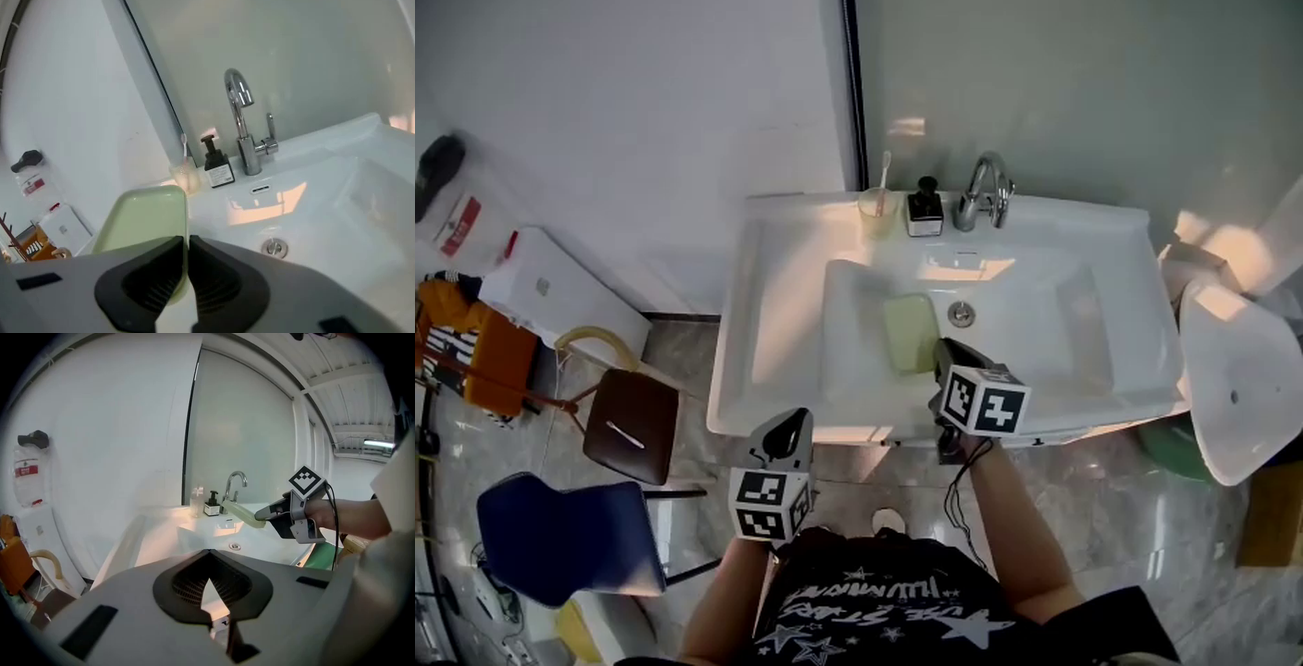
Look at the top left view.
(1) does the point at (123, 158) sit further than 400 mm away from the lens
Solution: yes
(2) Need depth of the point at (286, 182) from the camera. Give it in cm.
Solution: The camera is 33.8 cm from the point at (286, 182).
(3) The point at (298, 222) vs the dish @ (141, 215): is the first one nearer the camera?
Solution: no
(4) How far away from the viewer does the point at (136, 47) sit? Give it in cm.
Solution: I'd say 42.6 cm.
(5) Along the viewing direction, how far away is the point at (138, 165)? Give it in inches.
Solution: Roughly 20.5 in.
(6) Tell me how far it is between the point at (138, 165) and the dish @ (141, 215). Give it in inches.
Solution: They're about 17.4 in apart.
